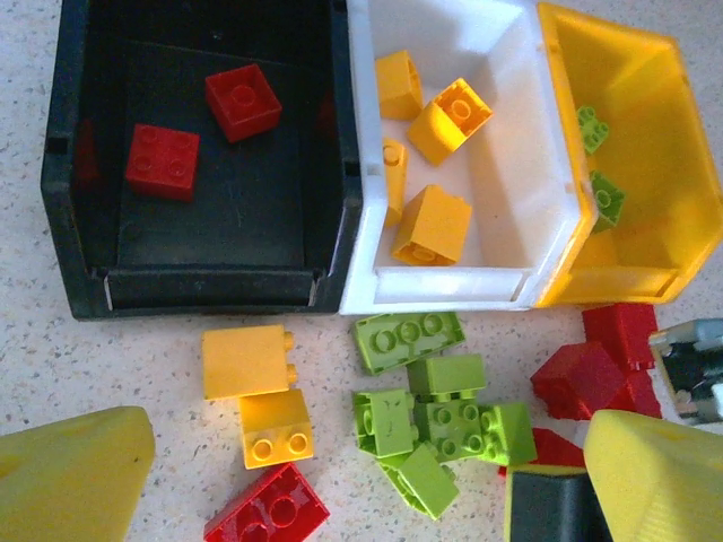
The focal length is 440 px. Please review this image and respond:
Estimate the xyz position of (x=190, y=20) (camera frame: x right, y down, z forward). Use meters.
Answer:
(-0.097, -0.141, 0.246)

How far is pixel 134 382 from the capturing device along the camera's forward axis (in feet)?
0.706

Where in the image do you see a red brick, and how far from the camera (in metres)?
[267, 514], 0.200 metres

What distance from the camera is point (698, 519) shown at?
0.063 m

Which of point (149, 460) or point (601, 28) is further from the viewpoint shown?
point (601, 28)

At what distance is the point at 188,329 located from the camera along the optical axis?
0.229m

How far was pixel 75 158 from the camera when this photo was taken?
0.532 feet

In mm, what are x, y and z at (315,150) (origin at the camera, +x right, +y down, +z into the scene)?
(-25, -65, 239)

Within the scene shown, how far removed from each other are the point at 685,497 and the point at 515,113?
24.3 centimetres

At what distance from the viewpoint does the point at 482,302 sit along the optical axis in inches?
9.88

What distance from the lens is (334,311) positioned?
0.225 metres

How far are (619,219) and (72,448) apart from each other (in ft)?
1.194

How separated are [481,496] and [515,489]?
2.30 inches

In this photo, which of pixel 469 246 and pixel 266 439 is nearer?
pixel 266 439

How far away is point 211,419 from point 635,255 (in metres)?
0.306

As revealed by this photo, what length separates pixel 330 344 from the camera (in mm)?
251

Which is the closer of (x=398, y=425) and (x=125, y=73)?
(x=398, y=425)

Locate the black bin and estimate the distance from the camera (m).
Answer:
(68, 169), 0.157 m

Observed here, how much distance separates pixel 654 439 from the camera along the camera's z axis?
0.243 feet

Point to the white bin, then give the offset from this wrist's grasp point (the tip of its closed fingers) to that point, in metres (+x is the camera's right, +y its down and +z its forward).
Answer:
[369,215], offset (0.003, -0.059, 0.102)

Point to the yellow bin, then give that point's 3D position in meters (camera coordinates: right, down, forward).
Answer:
[678,136], at (0.214, -0.091, 0.294)
